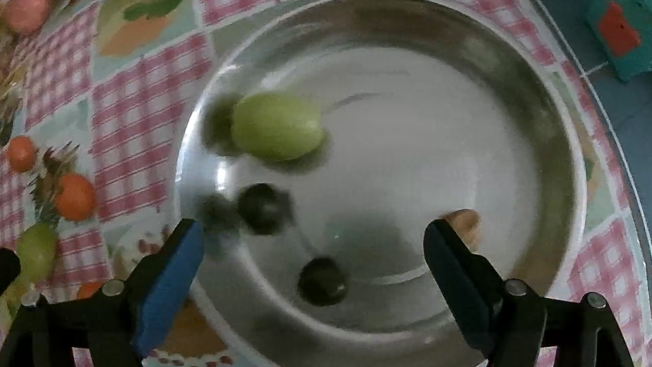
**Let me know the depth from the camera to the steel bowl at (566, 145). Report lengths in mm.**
134 mm

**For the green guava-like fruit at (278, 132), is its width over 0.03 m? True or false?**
true

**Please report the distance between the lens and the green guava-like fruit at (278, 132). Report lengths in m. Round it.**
0.16 m

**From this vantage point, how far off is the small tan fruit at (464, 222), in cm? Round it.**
14 cm

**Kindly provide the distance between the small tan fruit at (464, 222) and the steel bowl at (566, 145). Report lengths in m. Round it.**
0.08 m

